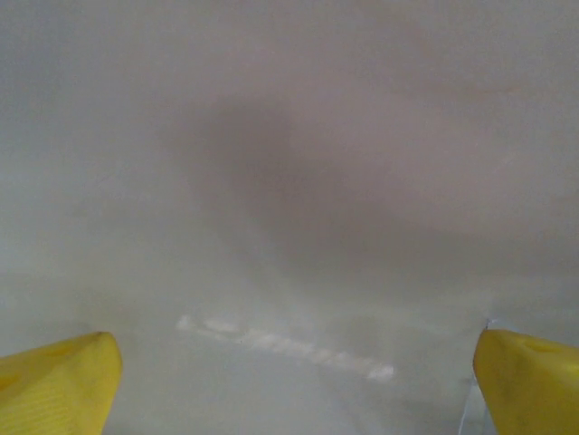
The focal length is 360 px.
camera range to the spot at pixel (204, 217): 10.2 cm
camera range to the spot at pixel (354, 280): 11.3 cm
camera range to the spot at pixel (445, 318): 12.1 cm
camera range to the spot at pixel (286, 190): 10.4 cm
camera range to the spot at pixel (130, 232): 10.0 cm
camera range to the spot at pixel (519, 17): 10.2 cm
